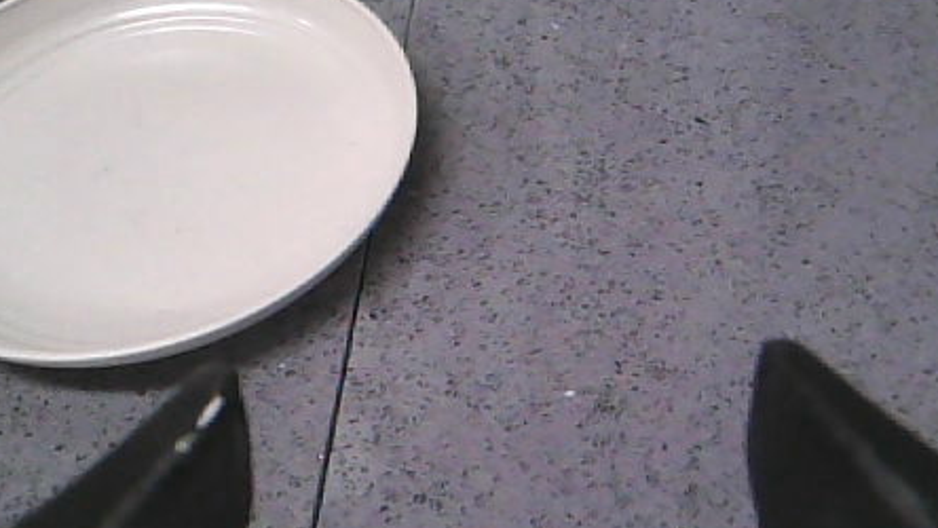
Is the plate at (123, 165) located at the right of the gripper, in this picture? no
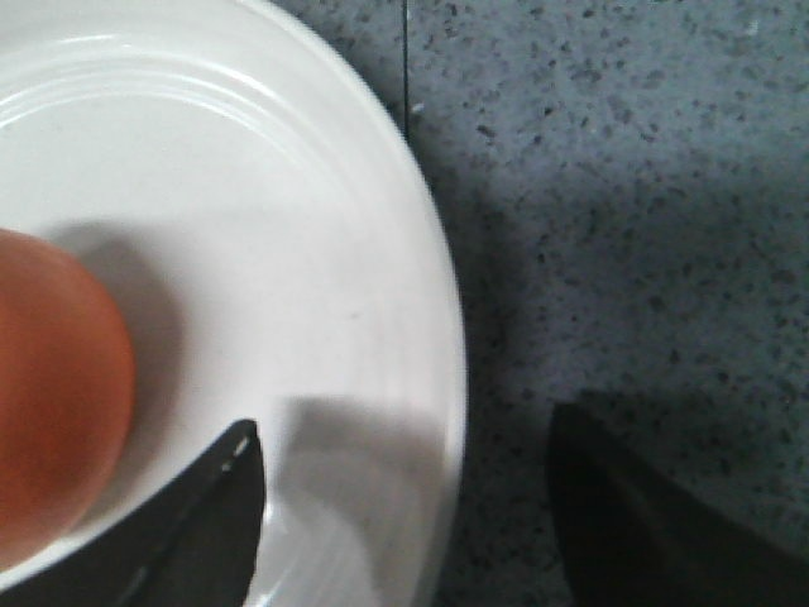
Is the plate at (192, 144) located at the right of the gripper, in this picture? no
